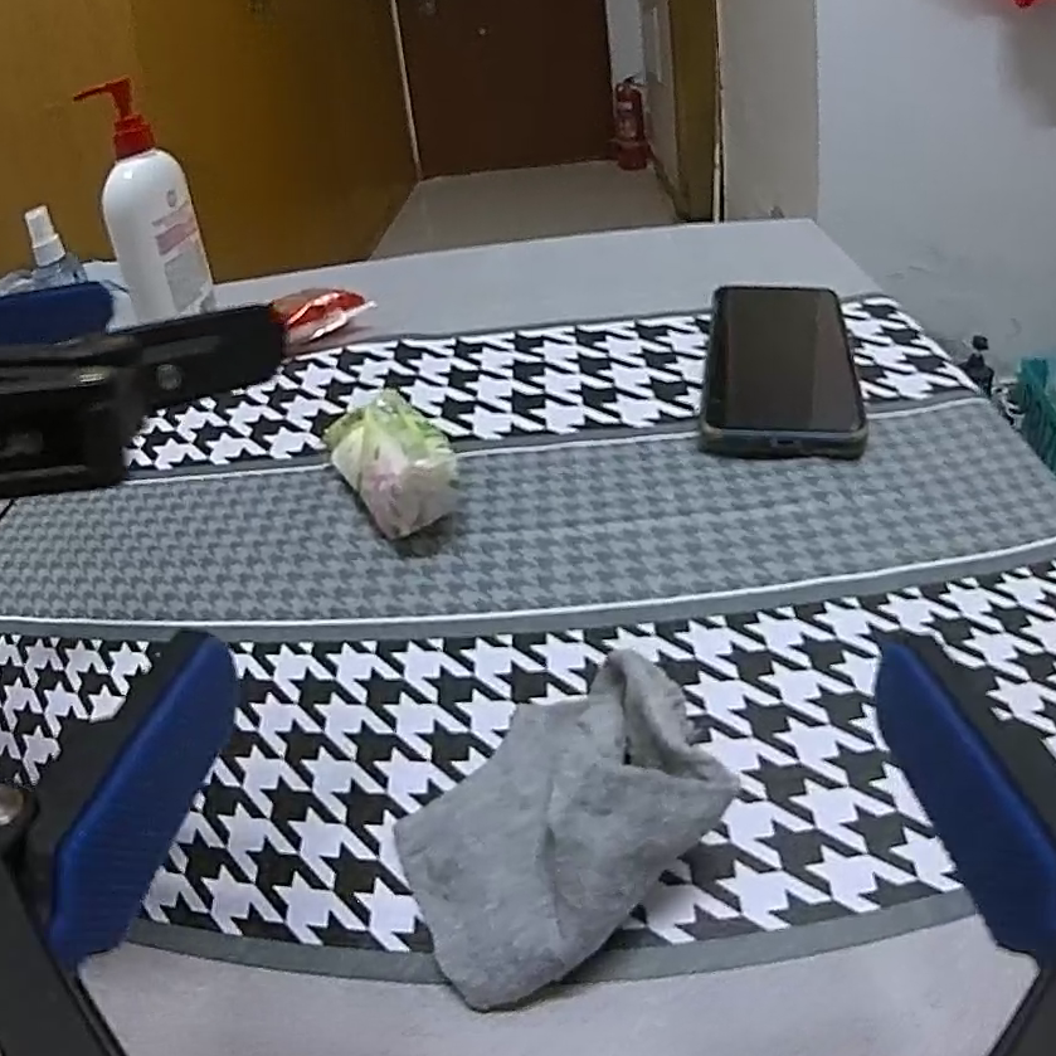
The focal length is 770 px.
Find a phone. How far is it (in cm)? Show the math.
Location: (783, 369)
Edges: (705, 371), (858, 373)
Size in pixels = √((858 − 705)² + (373 − 371)²) = 153 px
Actual size ≈ 7.7 cm
Distance = focal length × actual size / size in pixels = 770 × 7.7 / 153 = 38.8 cm
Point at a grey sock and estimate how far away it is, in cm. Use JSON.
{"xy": [567, 845], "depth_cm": 15.2}
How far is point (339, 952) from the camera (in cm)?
16.3
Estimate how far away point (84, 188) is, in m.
1.394
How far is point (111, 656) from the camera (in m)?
0.261
